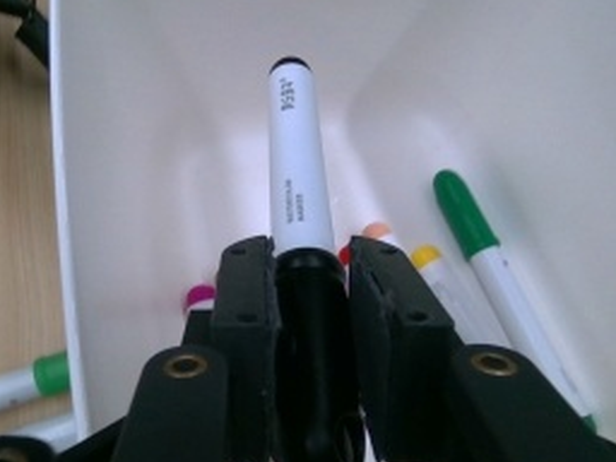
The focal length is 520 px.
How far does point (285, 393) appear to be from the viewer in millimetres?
86

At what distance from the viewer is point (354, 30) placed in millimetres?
242

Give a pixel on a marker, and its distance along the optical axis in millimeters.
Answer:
(301, 172), 125 millimeters

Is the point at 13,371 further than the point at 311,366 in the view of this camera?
Yes

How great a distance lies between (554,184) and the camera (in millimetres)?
231

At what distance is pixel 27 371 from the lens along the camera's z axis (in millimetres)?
207

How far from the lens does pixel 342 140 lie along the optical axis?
284 mm

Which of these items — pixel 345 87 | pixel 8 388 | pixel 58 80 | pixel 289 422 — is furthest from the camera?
pixel 345 87

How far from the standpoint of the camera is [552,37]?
215 millimetres

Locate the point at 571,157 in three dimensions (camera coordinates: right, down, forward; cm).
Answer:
(10.6, -3.0, 22.0)

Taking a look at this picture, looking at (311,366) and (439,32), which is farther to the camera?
(439,32)

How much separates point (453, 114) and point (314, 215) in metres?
0.185

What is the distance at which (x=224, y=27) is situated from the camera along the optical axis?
22.0 cm

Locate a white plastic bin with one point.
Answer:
(119, 135)

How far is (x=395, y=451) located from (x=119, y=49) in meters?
0.167

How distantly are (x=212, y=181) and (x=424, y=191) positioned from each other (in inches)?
4.29

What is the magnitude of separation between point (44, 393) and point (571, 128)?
240 millimetres

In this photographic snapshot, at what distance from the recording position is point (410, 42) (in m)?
0.254

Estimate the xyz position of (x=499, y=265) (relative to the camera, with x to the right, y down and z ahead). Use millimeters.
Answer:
(87, 16, 247)
